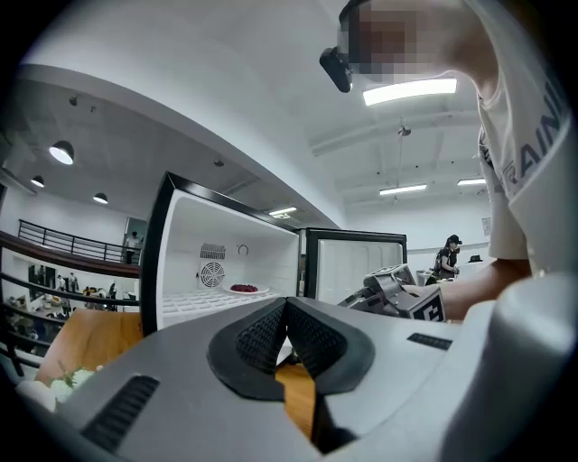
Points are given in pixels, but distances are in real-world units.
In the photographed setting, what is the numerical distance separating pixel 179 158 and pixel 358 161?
13.488 ft

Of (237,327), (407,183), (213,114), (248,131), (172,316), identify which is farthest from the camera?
(407,183)

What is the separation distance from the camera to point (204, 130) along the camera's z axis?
3.124ft

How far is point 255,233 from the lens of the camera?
0.404 m

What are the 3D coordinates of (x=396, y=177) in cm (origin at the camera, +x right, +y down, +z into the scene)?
(313.4, -150.4, 312.5)

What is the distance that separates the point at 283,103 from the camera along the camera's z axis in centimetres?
185.4

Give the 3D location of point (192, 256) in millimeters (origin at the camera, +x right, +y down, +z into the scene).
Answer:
(-277, 80, 358)

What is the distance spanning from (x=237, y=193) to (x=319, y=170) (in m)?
2.417

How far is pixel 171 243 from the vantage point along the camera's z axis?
1.011 feet

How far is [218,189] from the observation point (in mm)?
3613

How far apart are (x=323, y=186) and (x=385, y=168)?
5.889 feet

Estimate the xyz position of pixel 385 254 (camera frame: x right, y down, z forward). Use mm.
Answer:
(363, 91, 431)

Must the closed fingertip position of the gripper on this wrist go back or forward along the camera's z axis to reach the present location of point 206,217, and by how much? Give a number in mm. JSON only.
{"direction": "forward", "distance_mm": 156}

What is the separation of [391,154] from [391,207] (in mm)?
2104

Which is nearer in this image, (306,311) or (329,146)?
(306,311)

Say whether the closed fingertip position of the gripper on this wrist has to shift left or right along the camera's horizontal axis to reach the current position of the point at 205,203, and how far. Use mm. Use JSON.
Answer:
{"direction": "left", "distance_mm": 142}

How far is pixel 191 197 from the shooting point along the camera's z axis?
186 millimetres

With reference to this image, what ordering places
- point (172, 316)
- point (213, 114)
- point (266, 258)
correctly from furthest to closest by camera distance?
point (213, 114) > point (266, 258) > point (172, 316)

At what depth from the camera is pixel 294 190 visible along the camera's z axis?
2083mm

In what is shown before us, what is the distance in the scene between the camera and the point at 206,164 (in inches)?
101.96

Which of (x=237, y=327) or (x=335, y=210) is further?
(x=335, y=210)

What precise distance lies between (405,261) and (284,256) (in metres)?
0.460

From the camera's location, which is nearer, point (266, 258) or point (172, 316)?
point (172, 316)

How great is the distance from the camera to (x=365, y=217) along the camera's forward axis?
4.395 meters

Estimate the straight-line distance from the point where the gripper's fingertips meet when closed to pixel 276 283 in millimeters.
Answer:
380

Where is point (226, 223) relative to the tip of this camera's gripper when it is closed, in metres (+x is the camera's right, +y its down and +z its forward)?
(-0.148, -0.069, 0.197)

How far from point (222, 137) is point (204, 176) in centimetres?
240.0
